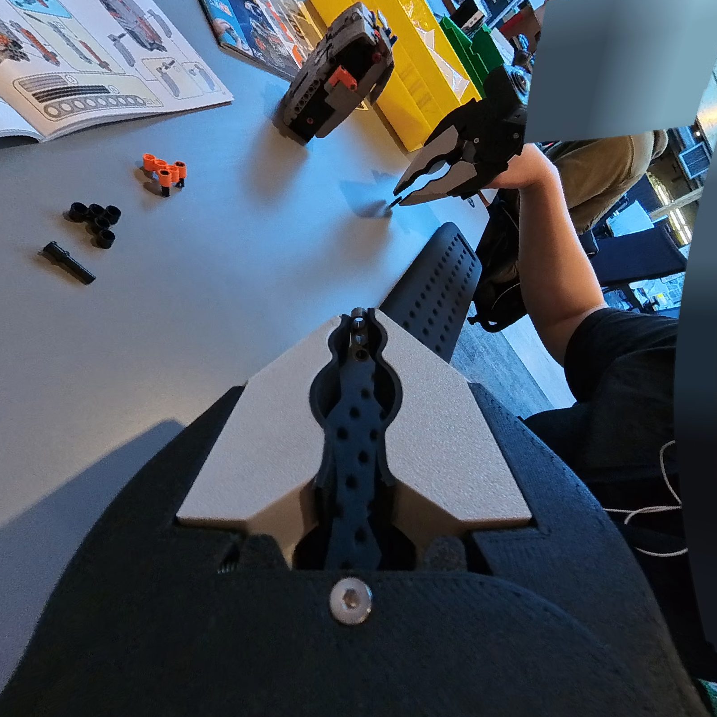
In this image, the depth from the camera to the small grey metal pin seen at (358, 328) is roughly 13.7 cm.
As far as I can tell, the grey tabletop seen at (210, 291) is 24.2 cm from the camera.
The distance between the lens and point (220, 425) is 8.5 cm.
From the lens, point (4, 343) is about 16.1 cm away.
